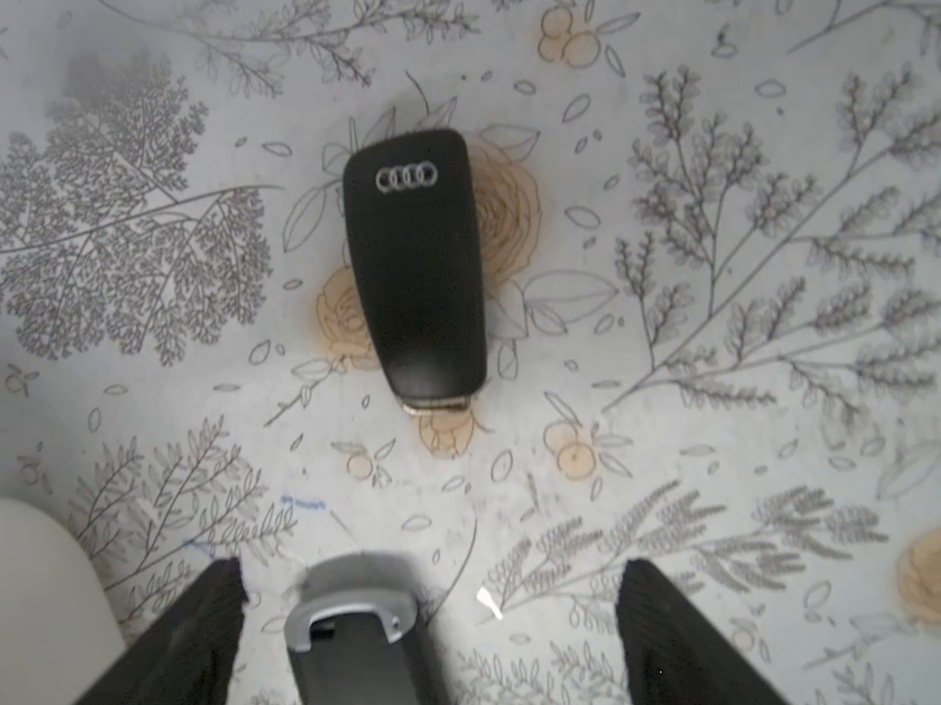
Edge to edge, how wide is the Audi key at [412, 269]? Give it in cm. 3.3 centimeters
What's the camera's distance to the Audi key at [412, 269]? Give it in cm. 12.9 centimeters
